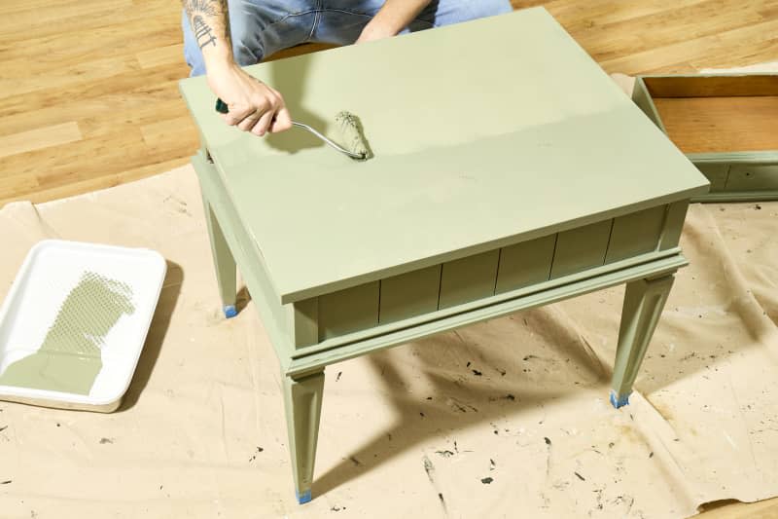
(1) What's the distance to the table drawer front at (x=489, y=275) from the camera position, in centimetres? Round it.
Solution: 181
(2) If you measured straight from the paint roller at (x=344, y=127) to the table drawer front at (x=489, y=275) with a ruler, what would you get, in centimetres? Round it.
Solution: 29
